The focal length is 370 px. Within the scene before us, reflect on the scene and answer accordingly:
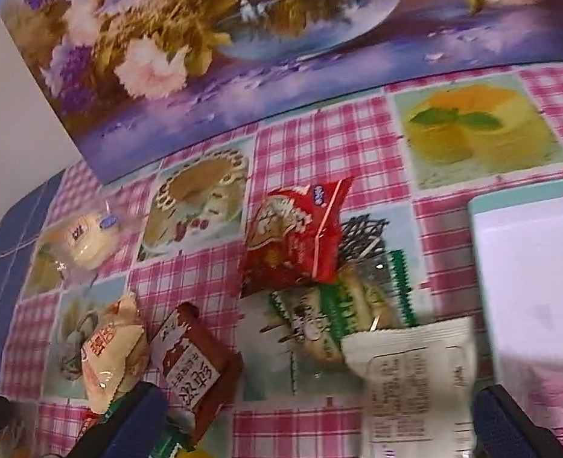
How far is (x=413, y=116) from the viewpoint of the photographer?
10.92 inches

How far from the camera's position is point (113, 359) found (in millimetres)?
197

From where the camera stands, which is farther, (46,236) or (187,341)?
(46,236)

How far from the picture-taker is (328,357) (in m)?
0.18

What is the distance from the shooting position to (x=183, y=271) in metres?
0.29

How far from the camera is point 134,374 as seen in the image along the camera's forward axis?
0.689ft

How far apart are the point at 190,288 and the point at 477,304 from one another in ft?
0.66

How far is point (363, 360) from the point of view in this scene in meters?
0.17

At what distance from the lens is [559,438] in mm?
96

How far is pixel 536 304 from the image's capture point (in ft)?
0.52

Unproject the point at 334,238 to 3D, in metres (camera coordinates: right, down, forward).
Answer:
(0.029, 0.005, 0.203)

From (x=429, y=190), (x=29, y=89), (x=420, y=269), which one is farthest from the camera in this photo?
(x=29, y=89)

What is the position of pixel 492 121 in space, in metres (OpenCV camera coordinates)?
(0.157, -0.087, 0.242)

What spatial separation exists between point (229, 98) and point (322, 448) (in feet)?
1.02

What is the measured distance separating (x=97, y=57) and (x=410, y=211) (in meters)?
0.35

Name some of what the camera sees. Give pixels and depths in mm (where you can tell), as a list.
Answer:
- red bag (295, 237): 202 mm
- cream bun pack (114, 361): 196 mm
- white packet (416, 409): 141 mm
- white tray (485, 237)
- brown bar (192, 376): 202 mm
- green-and-white pack (340, 313): 189 mm

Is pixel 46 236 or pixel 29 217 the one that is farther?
pixel 29 217

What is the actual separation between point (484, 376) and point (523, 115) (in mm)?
200
